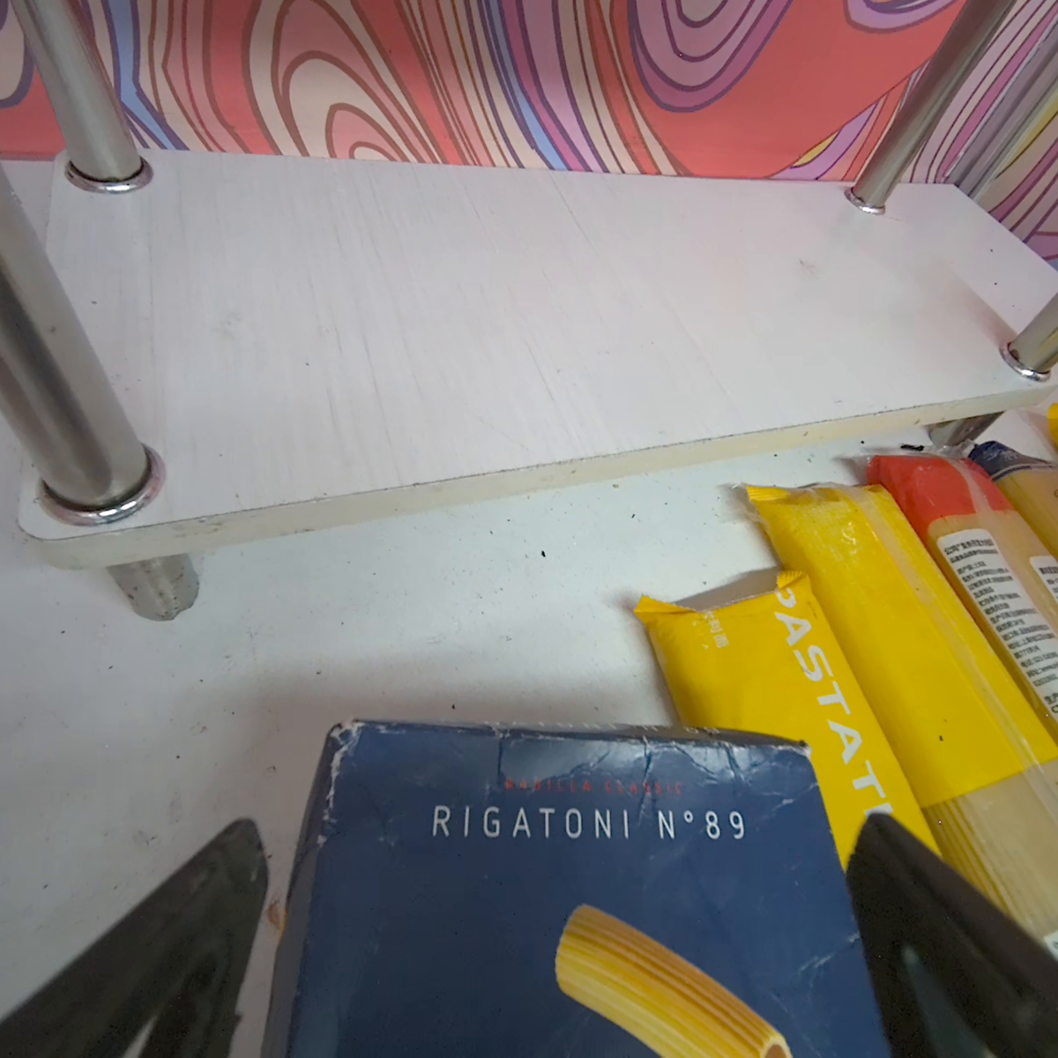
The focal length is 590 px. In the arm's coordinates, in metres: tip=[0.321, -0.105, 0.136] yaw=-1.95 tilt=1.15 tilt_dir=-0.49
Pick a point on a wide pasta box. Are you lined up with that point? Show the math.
Wide pasta box: at (551, 890)
Spot straight below the gripper: (492, 913)
Error right in the image ≈ 0.014 m
Error up in the image ≈ 0.005 m
Image right, in the arm's axes = (cos(yaw), sin(yaw)) = (cos(-1.95), sin(-1.95)) = (-0.370, -0.929)
Image up, in the arm's axes = (-sin(yaw), cos(yaw)) = (0.929, -0.370)
Move = error right × image right + error up × image up = 0.014 × (-0.370, -0.929) + 0.005 × (0.929, -0.370) = (-0.001, -0.015) m
Target = tip + move = (0.321, -0.105) + (-0.001, -0.015) = (0.320, -0.120) m
Length of the move = √((-0.001)² + (-0.015)²) = 0.015 m
Lined up (within 0.02 m)? 0.015 < 0.02, so yes
